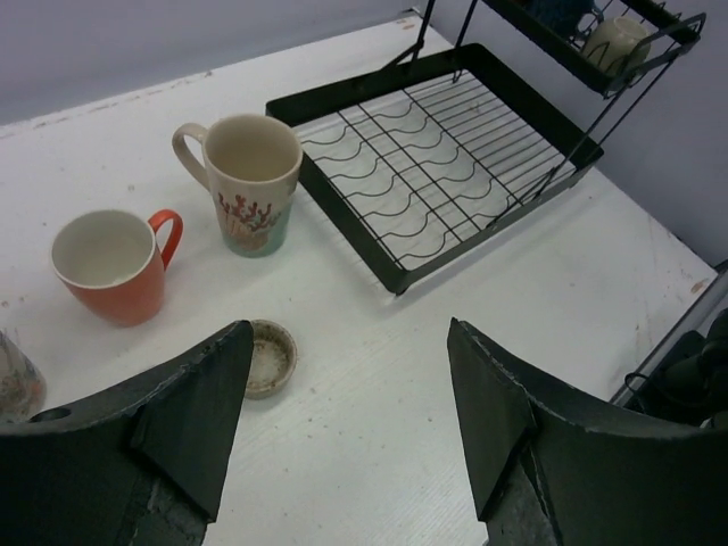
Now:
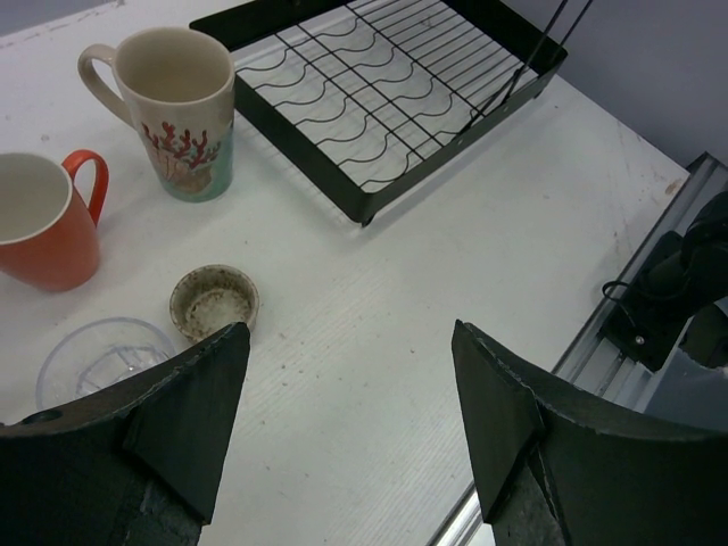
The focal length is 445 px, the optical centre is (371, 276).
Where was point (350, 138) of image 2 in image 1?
[394, 213]
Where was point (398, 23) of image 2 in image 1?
[449, 109]
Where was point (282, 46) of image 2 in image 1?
[342, 121]
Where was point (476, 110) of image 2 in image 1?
[513, 197]
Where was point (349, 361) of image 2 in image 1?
[371, 422]
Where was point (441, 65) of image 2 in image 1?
[485, 151]
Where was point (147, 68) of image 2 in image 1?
[229, 145]
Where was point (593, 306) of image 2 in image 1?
[610, 394]
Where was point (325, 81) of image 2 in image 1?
[378, 158]
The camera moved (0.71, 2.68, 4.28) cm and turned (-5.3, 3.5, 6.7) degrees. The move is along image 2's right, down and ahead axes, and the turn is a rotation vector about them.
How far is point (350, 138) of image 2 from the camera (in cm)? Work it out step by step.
In image 1: (394, 213)
Lens distortion: small
Without the rotation = (394, 213) rotated by (5.3, -3.5, -6.7) degrees = (357, 170)
Shift in y = 170 − 138 = 32 px
Pixels from centre = 170 − 276 = -106 px
Depth = (focal length × move down − pixels from centre × move ahead) / shift = (445 × 2.68 − (-106) × 4.28) / 32 = (1192.6 − (-453.68)) / 32 = 1646.28 / 32 = 51.4 cm
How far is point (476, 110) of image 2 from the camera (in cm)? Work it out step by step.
In image 1: (513, 197)
Lens distortion: small
Without the rotation = (513, 197) rotated by (5.3, -3.5, -6.7) degrees = (474, 141)
Shift in y = 141 − 110 = 31 px
Pixels from centre = 141 − 276 = -135 px
Depth = (focal length × move down − pixels from centre × move ahead) / shift = (445 × 2.68 − (-135) × 4.28) / 31 = (1192.6 − (-577.8)) / 31 = 1770.4 / 31 = 57.1 cm
